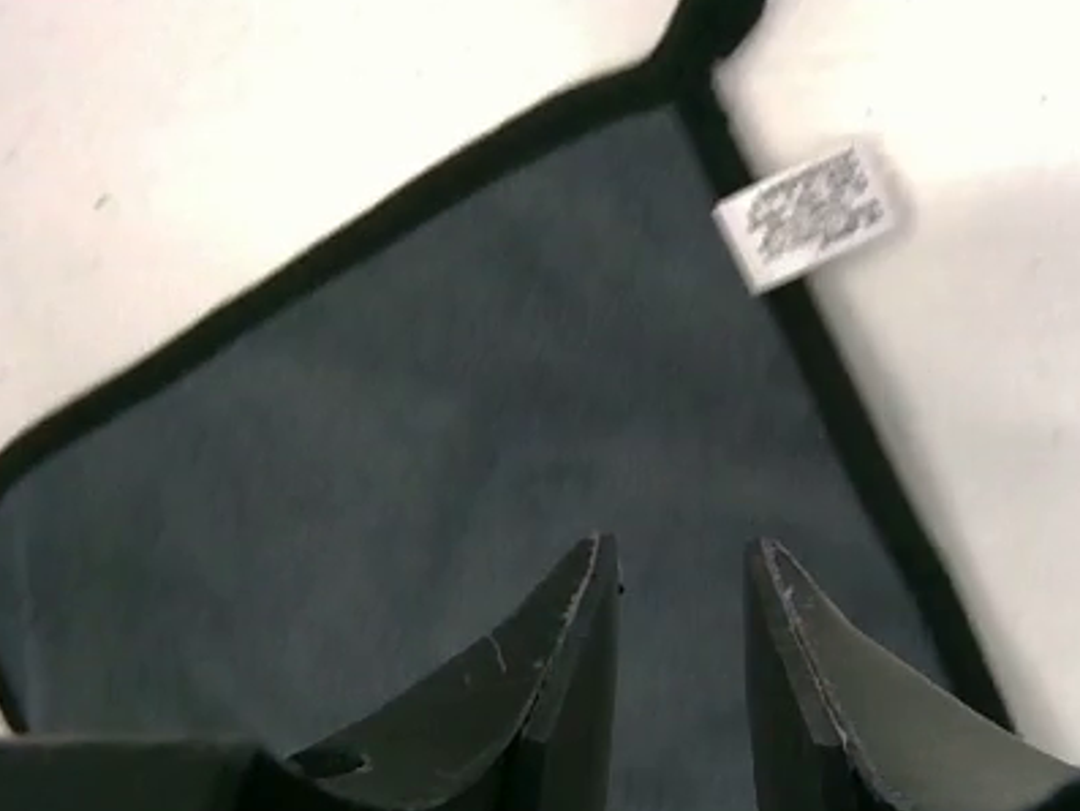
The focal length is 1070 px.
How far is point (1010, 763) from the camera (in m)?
0.07
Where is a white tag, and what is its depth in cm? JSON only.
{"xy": [820, 210], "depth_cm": 23.6}
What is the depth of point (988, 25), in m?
0.22
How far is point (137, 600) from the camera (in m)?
0.32
